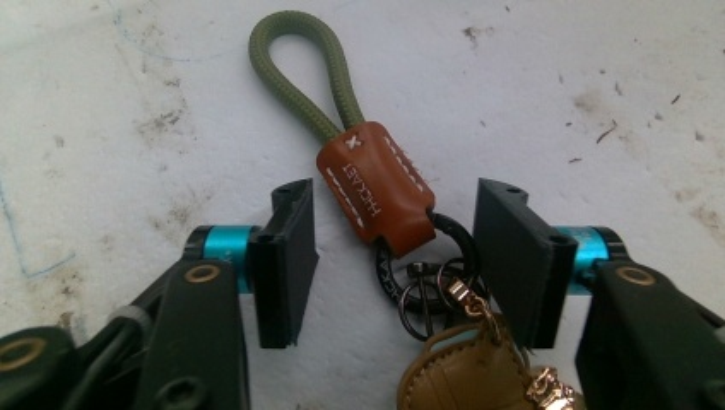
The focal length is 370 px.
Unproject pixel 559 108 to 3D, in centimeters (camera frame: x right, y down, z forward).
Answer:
(7.1, -3.5, 13.3)

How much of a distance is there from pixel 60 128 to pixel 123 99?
0.02 metres

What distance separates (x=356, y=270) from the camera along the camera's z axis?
0.11 m

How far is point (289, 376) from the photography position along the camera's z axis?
9.6 centimetres

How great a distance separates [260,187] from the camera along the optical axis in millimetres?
119

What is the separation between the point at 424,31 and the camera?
14.9 centimetres

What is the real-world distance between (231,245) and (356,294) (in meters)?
0.04

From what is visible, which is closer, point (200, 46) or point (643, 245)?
point (643, 245)

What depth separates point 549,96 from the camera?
0.445 feet

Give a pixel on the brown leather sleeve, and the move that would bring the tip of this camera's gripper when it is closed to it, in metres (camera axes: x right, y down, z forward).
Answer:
[377, 183], offset (-0.006, -0.014, -0.009)

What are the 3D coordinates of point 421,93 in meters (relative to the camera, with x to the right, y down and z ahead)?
(0.021, -0.041, 0.136)

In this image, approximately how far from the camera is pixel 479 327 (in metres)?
0.09

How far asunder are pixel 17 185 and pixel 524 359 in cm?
16.1

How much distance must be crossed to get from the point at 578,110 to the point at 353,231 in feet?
0.31

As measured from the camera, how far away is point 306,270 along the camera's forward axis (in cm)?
8.9

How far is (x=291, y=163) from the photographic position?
123mm

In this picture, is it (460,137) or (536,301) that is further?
(460,137)

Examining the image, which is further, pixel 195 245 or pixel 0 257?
pixel 0 257

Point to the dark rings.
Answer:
(428, 274)
